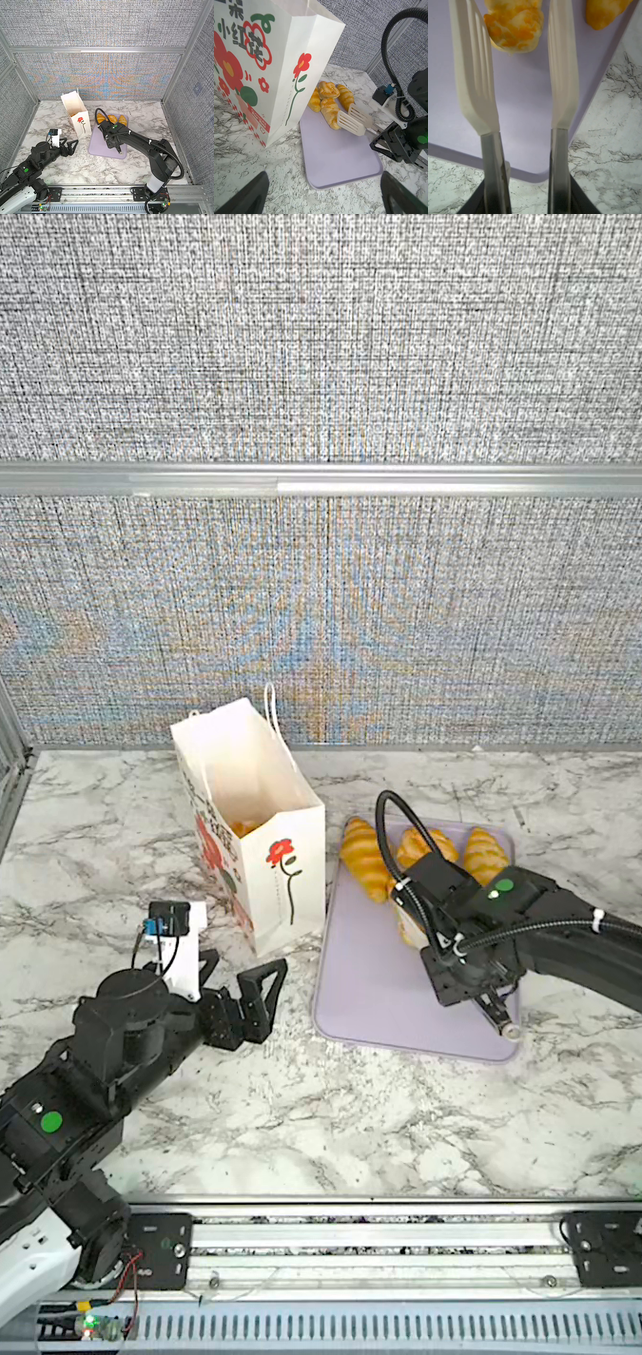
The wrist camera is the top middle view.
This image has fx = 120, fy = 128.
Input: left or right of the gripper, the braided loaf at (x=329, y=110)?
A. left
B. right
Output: B
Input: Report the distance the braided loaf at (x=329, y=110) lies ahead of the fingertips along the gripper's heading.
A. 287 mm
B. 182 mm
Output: A
